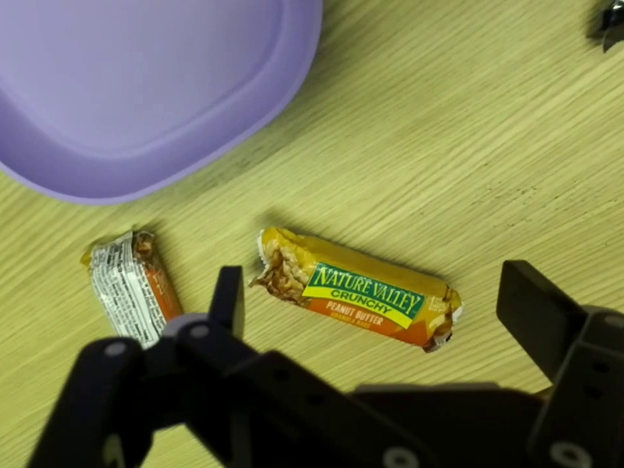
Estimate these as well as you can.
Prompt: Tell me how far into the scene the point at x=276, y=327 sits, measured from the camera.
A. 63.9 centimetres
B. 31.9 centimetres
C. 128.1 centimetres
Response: B.

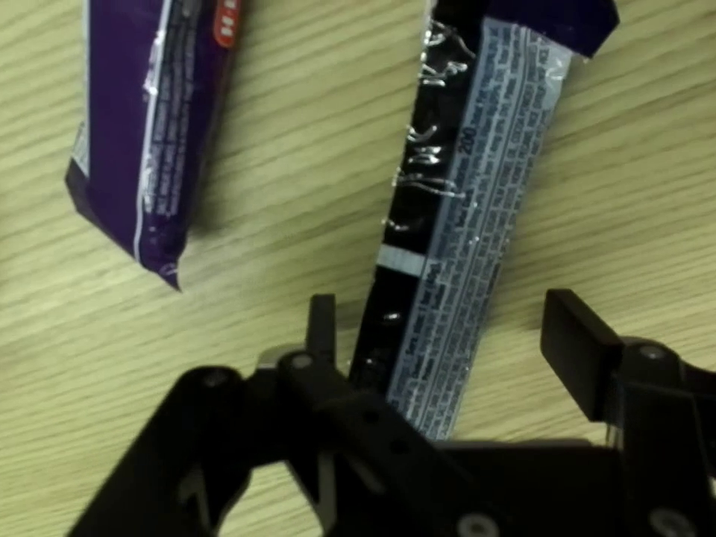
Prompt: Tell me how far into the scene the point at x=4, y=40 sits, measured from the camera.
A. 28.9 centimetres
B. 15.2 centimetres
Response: B.

